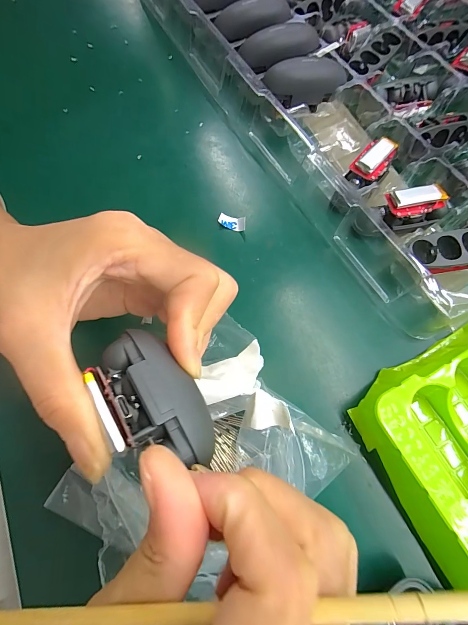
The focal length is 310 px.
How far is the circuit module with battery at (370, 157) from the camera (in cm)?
22.0
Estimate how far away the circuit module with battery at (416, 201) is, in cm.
20.7
